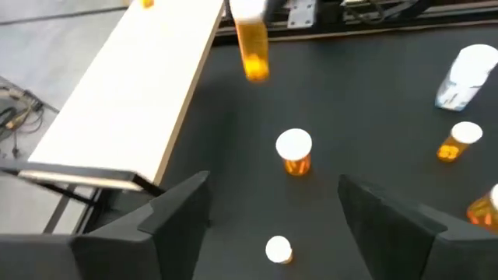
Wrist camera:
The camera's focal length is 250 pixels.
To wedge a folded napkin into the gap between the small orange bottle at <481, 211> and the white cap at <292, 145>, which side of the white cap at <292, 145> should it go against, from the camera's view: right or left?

Right

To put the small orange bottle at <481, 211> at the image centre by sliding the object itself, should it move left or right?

Left

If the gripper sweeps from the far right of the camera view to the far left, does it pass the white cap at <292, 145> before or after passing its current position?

Before

